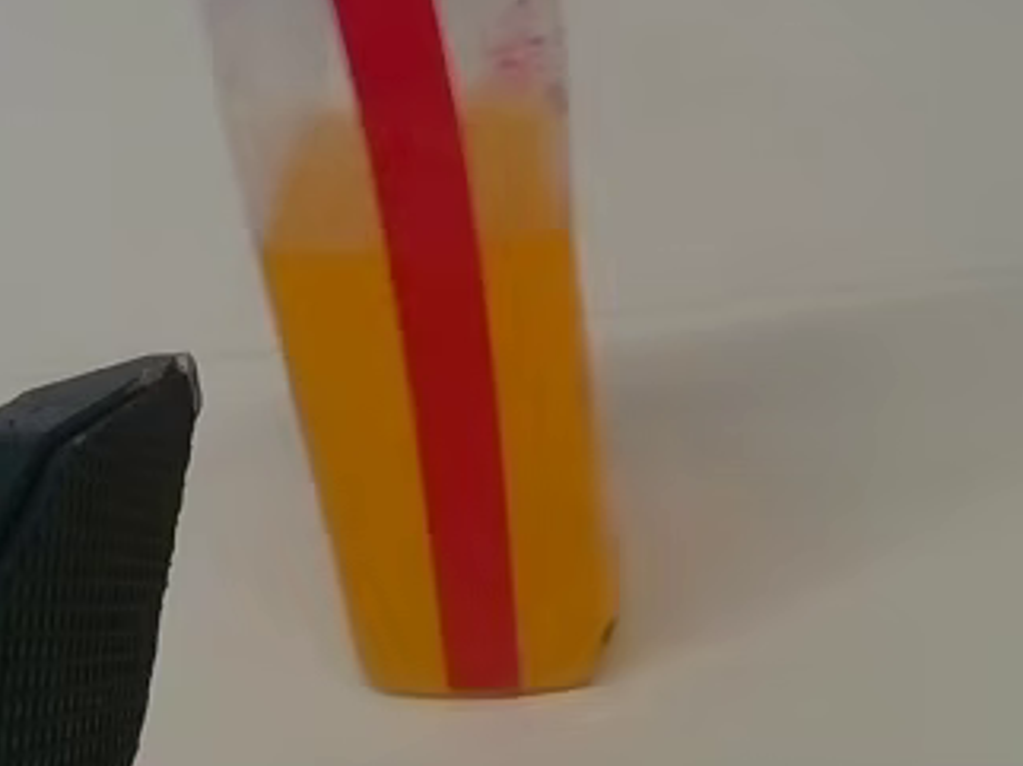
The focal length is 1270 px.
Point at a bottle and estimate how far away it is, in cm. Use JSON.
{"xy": [408, 157], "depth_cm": 15.2}
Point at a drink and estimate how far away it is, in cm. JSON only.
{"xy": [440, 408], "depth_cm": 17.0}
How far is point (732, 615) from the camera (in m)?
0.207
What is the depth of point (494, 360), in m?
0.167
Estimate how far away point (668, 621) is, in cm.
20.8
